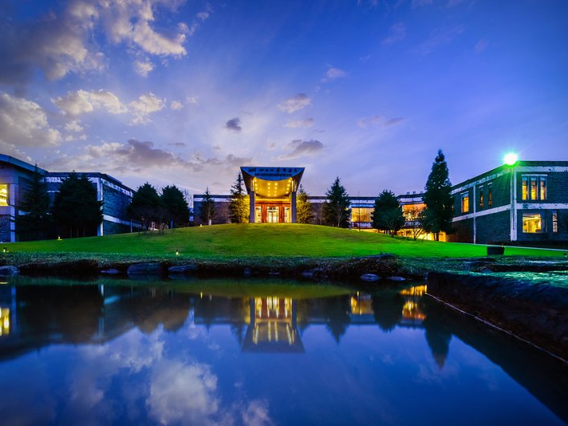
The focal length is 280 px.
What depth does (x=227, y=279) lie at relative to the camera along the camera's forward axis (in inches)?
400

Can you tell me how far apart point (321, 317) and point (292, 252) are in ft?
49.6

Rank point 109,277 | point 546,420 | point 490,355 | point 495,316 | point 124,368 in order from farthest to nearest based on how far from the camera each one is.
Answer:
point 109,277 → point 495,316 → point 490,355 → point 124,368 → point 546,420

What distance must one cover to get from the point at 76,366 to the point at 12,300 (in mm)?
5235

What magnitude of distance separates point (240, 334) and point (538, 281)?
13.1 feet

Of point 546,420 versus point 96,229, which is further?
point 96,229

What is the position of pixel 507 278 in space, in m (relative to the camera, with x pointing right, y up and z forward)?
(3.39, -0.99, 4.45)

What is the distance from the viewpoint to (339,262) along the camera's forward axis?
11.9 metres

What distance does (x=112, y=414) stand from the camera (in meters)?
2.03

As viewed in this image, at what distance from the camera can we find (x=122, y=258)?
44.2 ft

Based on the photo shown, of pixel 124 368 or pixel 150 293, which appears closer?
pixel 124 368

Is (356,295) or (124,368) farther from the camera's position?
(356,295)

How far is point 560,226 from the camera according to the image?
102 feet

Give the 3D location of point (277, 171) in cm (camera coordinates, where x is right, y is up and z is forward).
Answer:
(-84, 471, 3228)

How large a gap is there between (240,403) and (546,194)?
41165 millimetres

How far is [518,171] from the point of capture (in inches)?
1253

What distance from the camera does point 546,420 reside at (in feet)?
6.90

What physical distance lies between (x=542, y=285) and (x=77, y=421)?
4872mm

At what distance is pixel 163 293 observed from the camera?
7168 millimetres

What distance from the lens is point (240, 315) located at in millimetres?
5009

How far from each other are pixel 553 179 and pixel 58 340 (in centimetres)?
4286

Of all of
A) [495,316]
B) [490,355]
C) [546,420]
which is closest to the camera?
[546,420]

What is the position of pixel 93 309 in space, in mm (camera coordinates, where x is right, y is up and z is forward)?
(-3727, -1882, 5316)
